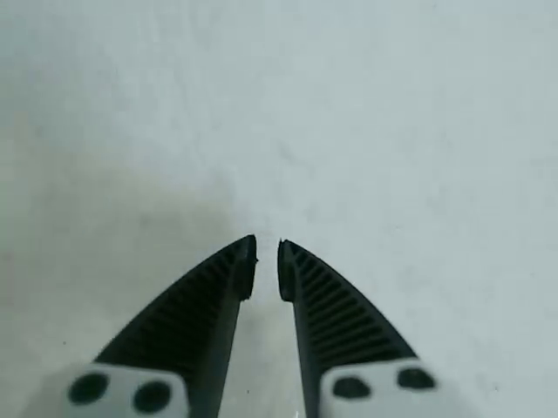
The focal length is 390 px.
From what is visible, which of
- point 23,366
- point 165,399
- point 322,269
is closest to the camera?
point 165,399

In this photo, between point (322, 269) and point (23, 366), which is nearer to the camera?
point (322, 269)

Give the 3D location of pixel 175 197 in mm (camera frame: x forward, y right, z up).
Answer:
(169, -48, 5)

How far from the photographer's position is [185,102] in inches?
6.74

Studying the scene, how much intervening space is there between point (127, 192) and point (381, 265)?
11.3cm

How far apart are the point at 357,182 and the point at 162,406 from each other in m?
0.12

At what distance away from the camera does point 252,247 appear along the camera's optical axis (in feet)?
0.44

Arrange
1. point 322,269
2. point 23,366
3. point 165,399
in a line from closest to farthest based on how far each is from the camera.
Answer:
point 165,399, point 322,269, point 23,366

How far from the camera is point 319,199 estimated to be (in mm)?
170

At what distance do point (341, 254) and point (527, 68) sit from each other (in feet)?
0.38

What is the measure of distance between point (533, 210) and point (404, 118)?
6.9cm

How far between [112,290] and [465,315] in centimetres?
15.1

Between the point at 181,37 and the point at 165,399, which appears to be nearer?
the point at 165,399

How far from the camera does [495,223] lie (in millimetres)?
171

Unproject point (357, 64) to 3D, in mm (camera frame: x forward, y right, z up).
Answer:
(173, 31, 64)

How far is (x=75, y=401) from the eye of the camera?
70mm

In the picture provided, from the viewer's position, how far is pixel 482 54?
0.570 feet

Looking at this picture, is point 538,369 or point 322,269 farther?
point 538,369

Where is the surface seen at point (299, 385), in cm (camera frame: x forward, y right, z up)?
(16.8, 0.5, -7.5)

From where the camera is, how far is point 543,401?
0.17m

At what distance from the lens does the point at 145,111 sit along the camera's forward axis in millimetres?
171

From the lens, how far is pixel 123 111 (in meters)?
0.17

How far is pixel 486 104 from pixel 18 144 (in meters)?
0.20
